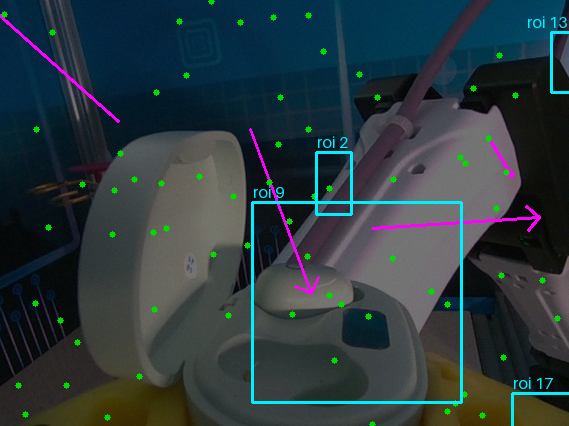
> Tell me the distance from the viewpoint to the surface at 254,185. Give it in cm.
The picture puts the surface at 254,185 at a depth of 82.1 cm.
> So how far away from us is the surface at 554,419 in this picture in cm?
In this image, the depth of the surface at 554,419 is roughly 6.3 cm.
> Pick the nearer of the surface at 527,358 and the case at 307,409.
Looking at the surface at 527,358 and the case at 307,409, what sits nearer the lens is the case at 307,409.
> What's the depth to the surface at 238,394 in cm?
From where the picture was taken, the surface at 238,394 is about 6.5 cm away.
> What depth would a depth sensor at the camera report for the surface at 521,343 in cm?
The range from the camera to the surface at 521,343 is 60.3 cm.
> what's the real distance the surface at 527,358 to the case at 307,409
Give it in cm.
Taking depth into account, the surface at 527,358 and the case at 307,409 are 62.6 cm apart.
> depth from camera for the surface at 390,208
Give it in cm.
The surface at 390,208 has a depth from the camera of 16.3 cm.
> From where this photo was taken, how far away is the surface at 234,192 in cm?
The camera is separated from the surface at 234,192 by 10.1 cm.
